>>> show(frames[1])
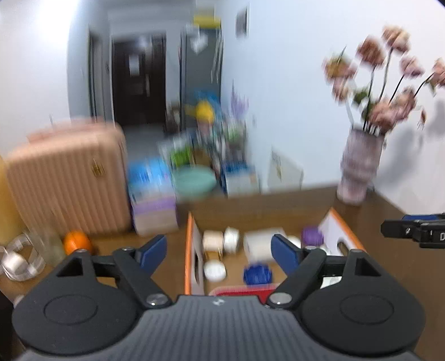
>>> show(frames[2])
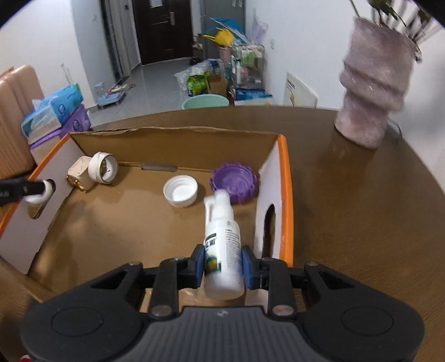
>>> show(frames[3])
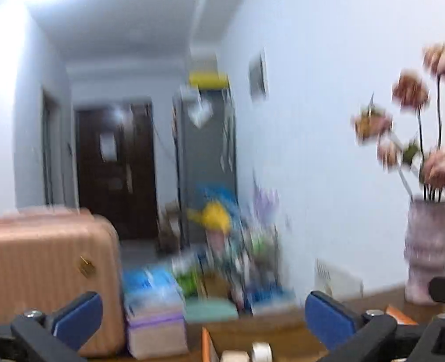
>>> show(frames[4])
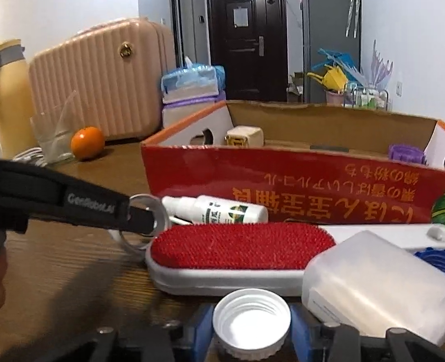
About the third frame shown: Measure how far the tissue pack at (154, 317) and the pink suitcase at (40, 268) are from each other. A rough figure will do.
Straight line: 21 cm.
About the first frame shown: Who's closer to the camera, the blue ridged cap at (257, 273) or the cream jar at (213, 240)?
the blue ridged cap
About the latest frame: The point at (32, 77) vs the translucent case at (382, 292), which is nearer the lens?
The translucent case at (382, 292) is closer.
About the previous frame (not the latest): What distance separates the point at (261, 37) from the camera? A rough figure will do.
Depth: 224 cm.
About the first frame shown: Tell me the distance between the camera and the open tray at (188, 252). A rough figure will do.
Somewhere near 33 cm.
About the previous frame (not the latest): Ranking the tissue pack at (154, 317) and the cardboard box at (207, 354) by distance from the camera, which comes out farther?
I think the tissue pack.
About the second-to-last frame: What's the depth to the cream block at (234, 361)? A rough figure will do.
About 43 cm.
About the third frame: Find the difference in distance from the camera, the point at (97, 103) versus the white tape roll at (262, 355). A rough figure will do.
397 cm more distance.
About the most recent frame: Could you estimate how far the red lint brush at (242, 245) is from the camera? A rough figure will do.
Its depth is about 19 cm.
